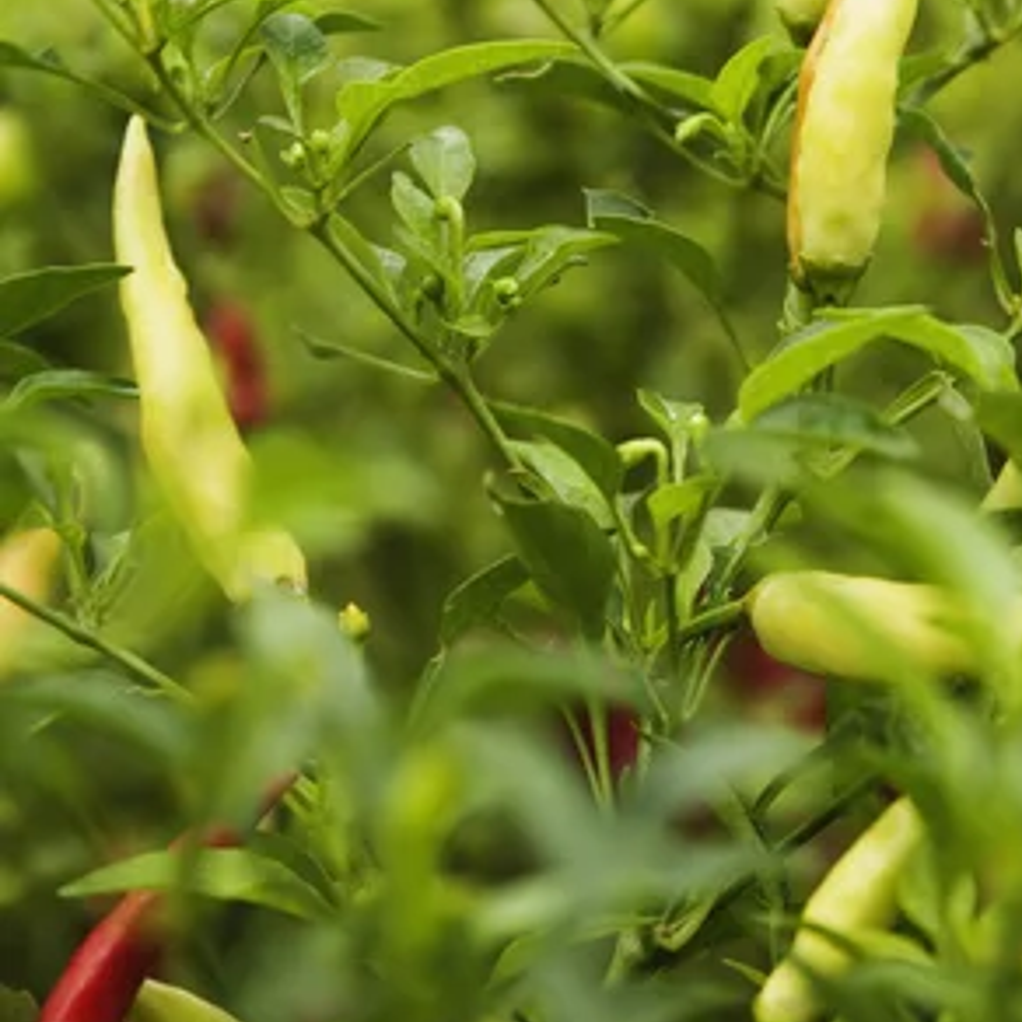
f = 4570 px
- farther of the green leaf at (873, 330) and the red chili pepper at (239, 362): red chili pepper
